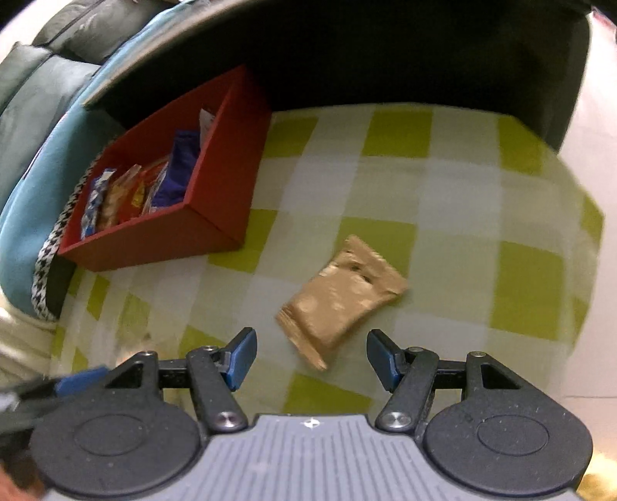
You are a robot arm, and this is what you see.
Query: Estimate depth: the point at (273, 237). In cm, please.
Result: 22.0 centimeters
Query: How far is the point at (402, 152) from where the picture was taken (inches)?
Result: 7.9 inches
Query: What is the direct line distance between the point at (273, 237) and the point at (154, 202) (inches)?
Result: 4.4 inches
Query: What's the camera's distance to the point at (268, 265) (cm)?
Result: 21.3 centimeters
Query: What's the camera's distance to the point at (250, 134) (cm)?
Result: 24.1 centimeters
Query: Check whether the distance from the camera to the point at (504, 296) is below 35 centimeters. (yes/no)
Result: yes
